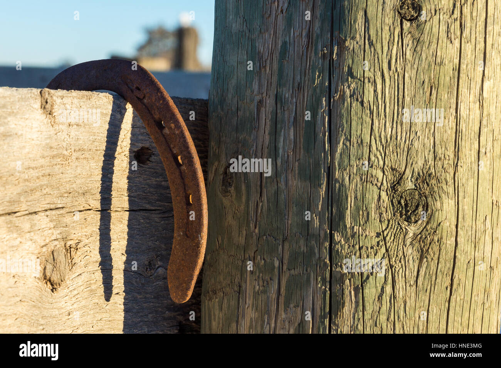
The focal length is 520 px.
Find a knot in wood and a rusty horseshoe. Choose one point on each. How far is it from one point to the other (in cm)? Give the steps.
Knot in wood: at (412, 205), depth: about 28.1 cm
Rusty horseshoe: at (168, 153), depth: about 30.2 cm
Gap across the image: about 13.7 cm
Depth gap = 30.2 - 28.1 = 2.1 cm
Total distance = sqrt(gap across the image^2 + depth gap^2) = sqrt(13.7^2 + 2.1^2) = 13.9 cm
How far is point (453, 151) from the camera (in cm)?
28.3
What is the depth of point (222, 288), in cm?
32.7
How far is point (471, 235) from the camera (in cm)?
28.7
